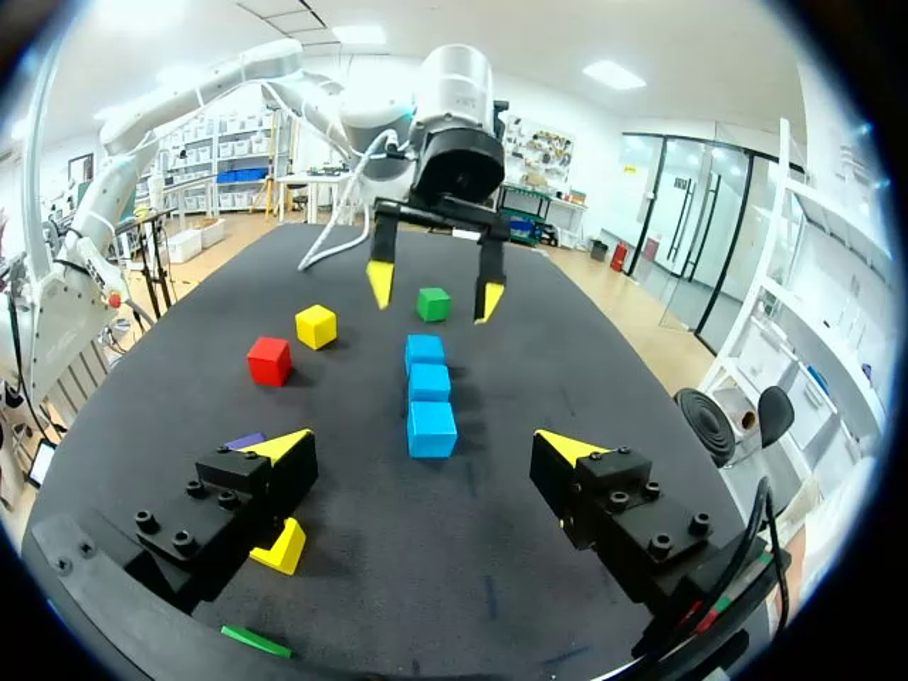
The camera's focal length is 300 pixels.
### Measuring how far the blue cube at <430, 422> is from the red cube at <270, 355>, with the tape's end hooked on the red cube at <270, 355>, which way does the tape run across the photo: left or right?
right

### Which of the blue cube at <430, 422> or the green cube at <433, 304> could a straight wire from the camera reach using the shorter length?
the blue cube

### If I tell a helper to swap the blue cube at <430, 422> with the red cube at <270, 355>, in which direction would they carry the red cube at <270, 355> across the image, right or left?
right

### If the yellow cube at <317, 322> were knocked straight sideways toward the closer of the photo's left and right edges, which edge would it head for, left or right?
left

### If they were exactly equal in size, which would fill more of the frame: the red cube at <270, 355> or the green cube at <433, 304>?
the red cube

